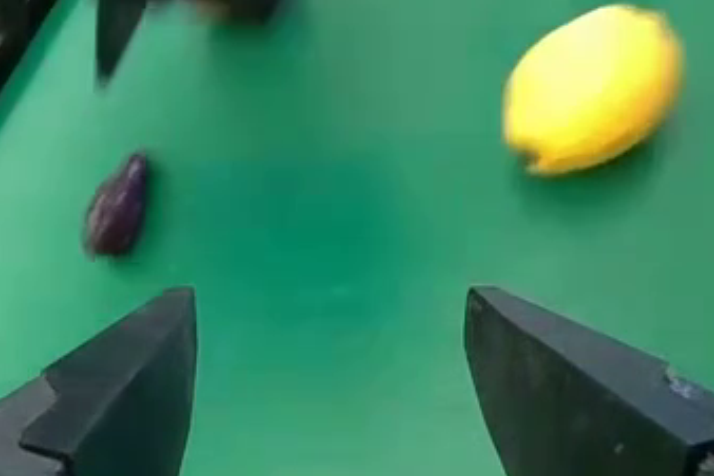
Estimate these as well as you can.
1. Starting at the dark purple eggplant at [117, 212] in the picture, which horizontal direction leads toward the yellow fruit at [594, 79], right or left?
Right.
2. Suppose each object is pasted where the other one was. Is the yellow fruit at [594, 79] now to the left or right of the dark purple eggplant at [117, 212]?
Left.
3. If the picture were flipped upside down, would the yellow fruit at [594, 79] be above the dark purple eggplant at [117, 212]?
No.
4. Does a band rising from the image's bottom edge touch the yellow fruit at [594, 79] before it touches the dark purple eggplant at [117, 212]?
No.
